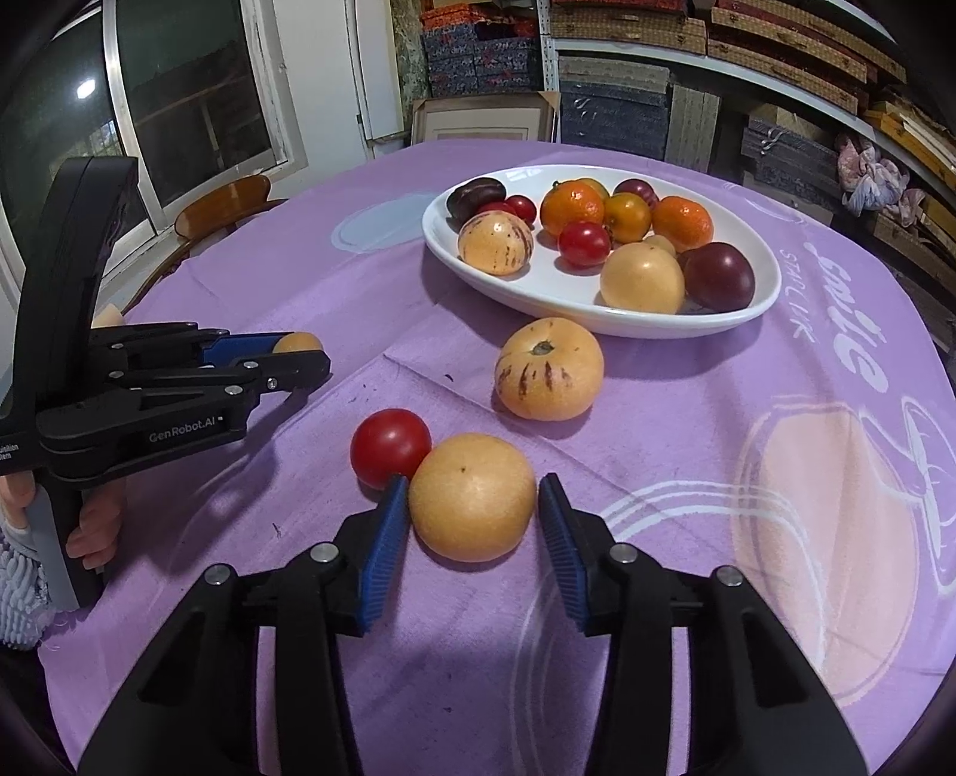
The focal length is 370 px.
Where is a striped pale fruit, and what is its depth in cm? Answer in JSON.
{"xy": [549, 370], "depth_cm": 13.2}
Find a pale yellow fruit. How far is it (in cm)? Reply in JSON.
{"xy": [642, 279], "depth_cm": 15.9}
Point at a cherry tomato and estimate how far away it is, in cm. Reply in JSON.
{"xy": [393, 440], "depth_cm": 12.7}
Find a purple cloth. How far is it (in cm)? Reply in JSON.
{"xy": [745, 440], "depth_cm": 13.3}
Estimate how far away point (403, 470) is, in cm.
12.6
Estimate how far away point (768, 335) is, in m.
0.18
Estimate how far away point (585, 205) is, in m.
0.21
